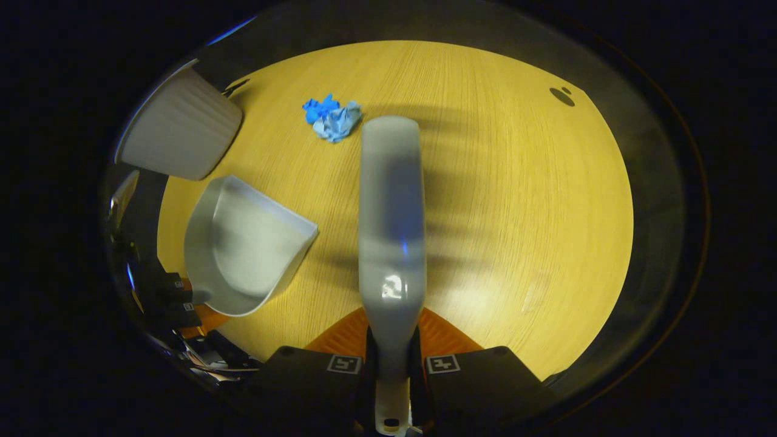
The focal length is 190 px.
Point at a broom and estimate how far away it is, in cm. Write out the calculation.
Position in the image: (390, 224)
Opposite edges: (359, 276), (426, 276)
Span in the image = 426 - 359 = 67 px
Real span: about 3.4 cm
Distance from the camera = focal length * real span / span in the image = 190 * 3.4 / 67 = 9.6 cm
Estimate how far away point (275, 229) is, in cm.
18.8
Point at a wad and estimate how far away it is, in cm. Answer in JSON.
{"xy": [334, 118], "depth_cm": 16.2}
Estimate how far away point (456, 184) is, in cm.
16.5
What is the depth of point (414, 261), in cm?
9.1
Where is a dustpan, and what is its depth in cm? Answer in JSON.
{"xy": [246, 249], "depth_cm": 19.2}
